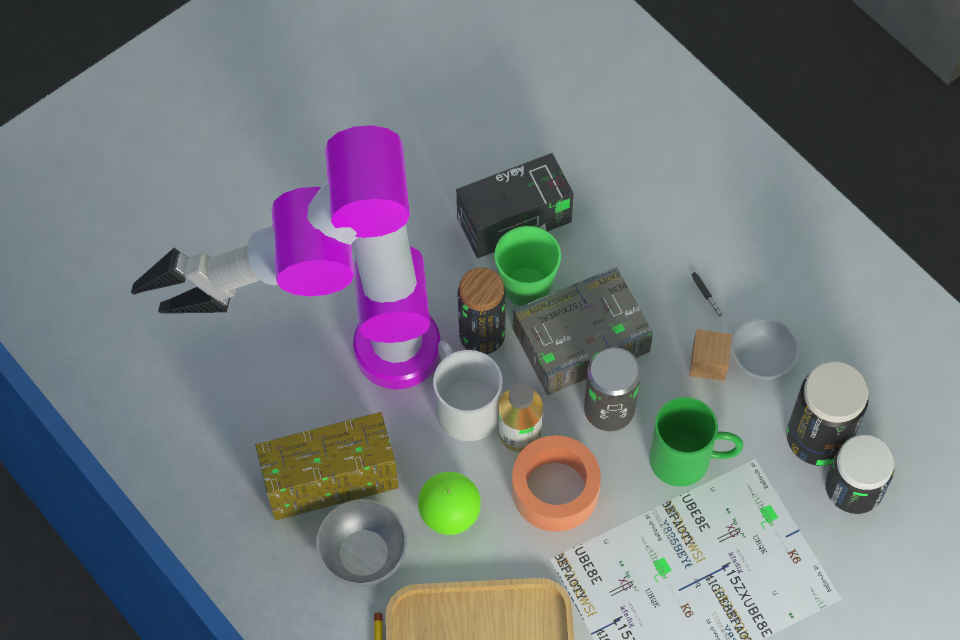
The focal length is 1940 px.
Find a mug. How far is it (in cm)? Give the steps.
Position in the image: (687, 442)
Edge pixels: (656, 475), (714, 416)
Size in the image = √((714 - 656)² + (475 - 416)²) = 83 px
True size ≈ 10.9 cm
Distance = focal length · true size / size in the image = 1940 · 10.9 / 83 = 254.8 cm
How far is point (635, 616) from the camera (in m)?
2.385
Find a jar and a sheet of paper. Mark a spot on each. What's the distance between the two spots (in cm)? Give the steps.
Jar: at (860, 474), depth ≈ 236.5 cm
Sheet of paper: at (699, 568), depth ≈ 241.2 cm
Difference across the image ≈ 22.6 cm
Depth difference = 241.2 - 236.5 = 4.7 cm
Total distance = √(difference across the image² + depth difference²) = √(22.6² + 4.7²) = 23.1 cm
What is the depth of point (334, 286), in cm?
218.7
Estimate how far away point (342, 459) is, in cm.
237.8
